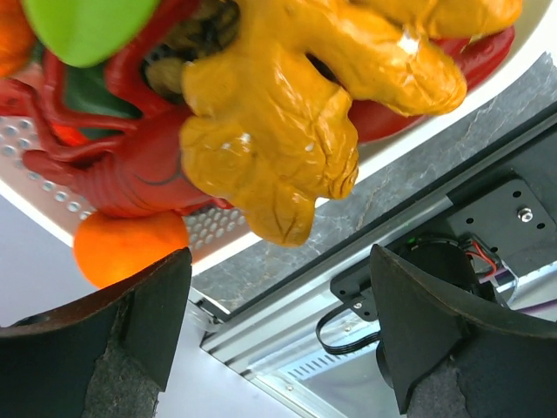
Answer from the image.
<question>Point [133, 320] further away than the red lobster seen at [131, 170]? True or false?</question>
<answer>False.</answer>
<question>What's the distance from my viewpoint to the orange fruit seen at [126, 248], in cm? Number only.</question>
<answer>21.1</answer>
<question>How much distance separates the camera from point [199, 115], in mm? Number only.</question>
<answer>126</answer>
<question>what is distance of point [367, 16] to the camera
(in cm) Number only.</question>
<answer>9.8</answer>
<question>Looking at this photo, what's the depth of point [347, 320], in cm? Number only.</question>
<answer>38.7</answer>
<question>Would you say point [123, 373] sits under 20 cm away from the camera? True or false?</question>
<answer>True.</answer>
